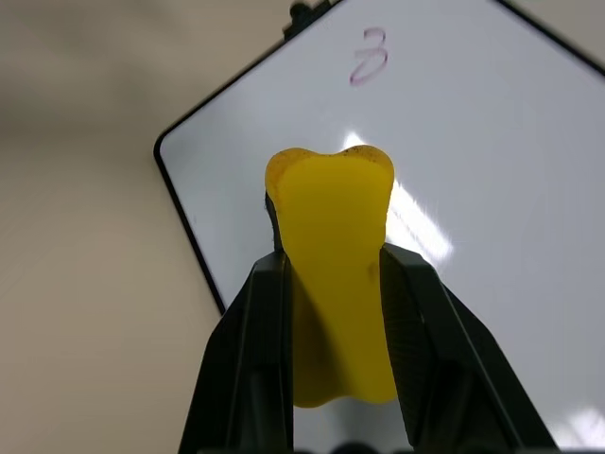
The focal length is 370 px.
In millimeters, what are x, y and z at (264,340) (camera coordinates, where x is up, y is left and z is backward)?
(-20, 6, -65)

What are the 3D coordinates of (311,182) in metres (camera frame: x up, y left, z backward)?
(0.011, -0.004, -0.095)

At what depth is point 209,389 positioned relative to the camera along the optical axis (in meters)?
0.060

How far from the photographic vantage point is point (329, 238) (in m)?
0.097

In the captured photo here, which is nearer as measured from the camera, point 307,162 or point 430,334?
point 430,334

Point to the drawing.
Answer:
(368, 54)

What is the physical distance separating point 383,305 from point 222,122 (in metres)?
0.154

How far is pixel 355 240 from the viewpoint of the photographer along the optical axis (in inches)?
3.83

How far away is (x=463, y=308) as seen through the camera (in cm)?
7.1

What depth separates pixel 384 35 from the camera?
19.5 cm

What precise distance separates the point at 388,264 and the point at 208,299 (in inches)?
4.65

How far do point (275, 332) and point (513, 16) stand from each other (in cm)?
19.3

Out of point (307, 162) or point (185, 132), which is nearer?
point (307, 162)

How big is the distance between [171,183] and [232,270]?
66 mm

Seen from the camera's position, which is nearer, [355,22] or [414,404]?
[414,404]

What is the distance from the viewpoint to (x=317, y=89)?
19.8 centimetres

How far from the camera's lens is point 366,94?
0.619ft

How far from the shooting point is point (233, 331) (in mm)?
68
